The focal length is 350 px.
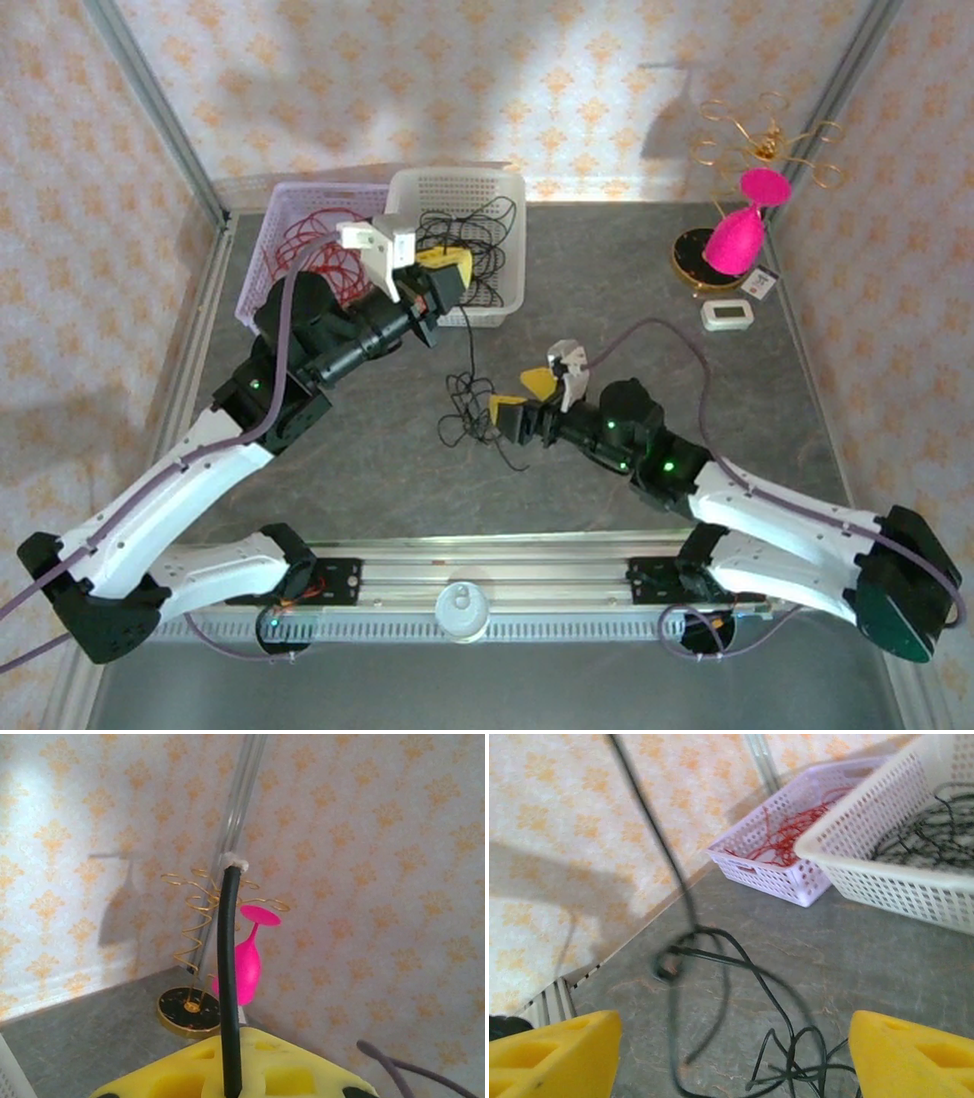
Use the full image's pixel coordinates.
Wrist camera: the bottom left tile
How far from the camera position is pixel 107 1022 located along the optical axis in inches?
27.33

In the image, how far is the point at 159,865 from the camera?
76.3 centimetres

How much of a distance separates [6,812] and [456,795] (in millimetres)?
714

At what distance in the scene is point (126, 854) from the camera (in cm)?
68.6

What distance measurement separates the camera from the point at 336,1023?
2.568ft

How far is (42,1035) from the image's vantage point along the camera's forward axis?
2.028ft

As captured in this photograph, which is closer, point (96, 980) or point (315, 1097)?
point (315, 1097)

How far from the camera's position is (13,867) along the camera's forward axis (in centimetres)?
53.3

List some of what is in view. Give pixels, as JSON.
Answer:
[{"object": "black cable", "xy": [230, 973]}]

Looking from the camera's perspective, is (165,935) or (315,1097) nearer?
(315,1097)

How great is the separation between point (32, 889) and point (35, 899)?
0.062ft

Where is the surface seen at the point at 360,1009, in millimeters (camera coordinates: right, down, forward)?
(252, 199, 746)

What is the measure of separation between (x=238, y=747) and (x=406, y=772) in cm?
36.2

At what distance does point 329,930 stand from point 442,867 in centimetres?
25.1

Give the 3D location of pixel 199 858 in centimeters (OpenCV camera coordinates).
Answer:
(-10.4, -14.0, 85.2)

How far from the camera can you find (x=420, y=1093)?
2.273 feet

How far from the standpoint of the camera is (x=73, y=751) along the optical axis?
52.9 centimetres

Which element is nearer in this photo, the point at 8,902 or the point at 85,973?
the point at 8,902
